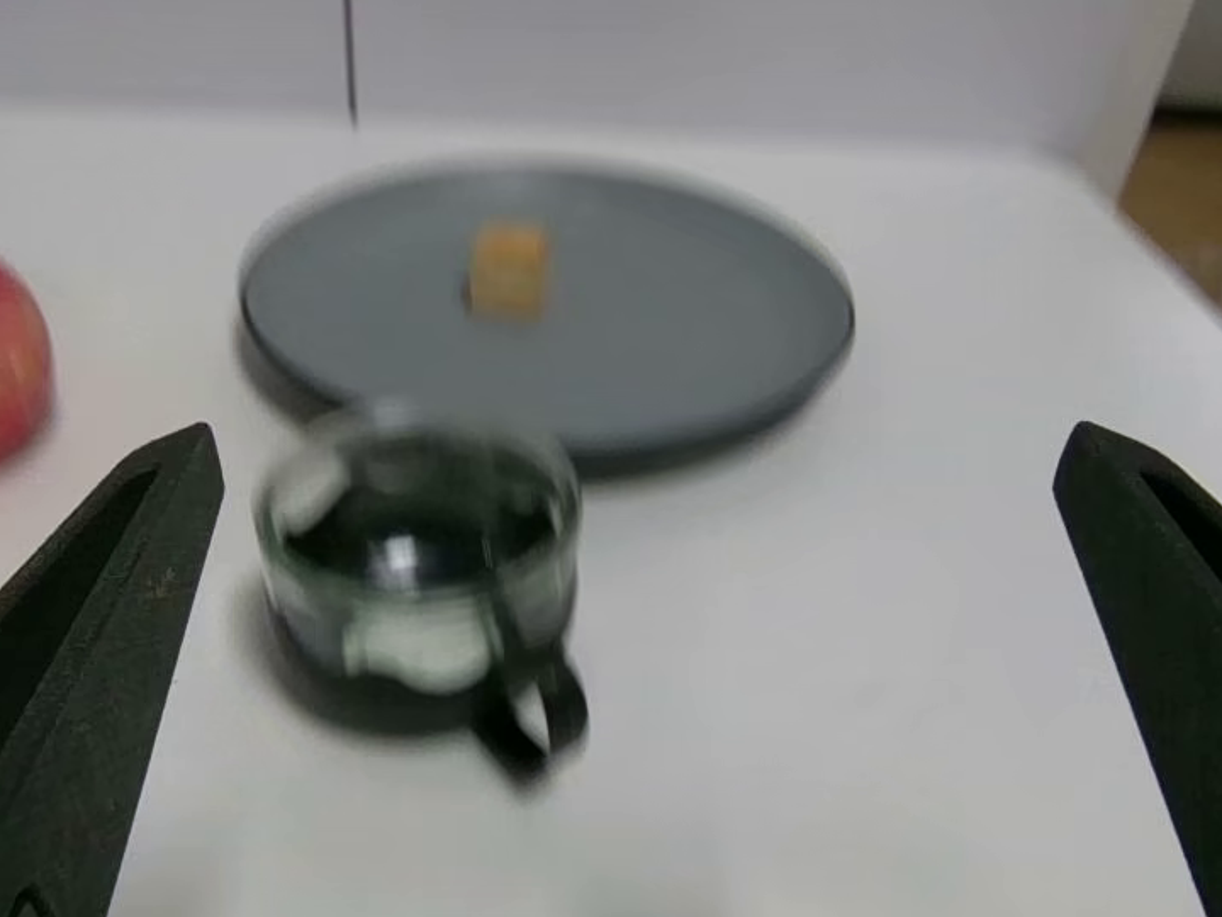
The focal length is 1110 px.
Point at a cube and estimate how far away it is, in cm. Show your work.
Pixel: (508, 265)
Edges: (503, 320), (512, 222)
Apparent size = sqrt((512 - 503)^2 + (320 - 222)^2) = 98 px
Real size ≈ 3.7 cm
Distance from the camera = focal length * real size / apparent size = 1110 * 3.7 / 98 = 41.9 cm
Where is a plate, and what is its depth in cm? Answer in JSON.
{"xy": [701, 331], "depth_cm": 42.2}
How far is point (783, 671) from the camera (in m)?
0.288
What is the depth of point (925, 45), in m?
0.605
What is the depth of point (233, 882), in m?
0.233
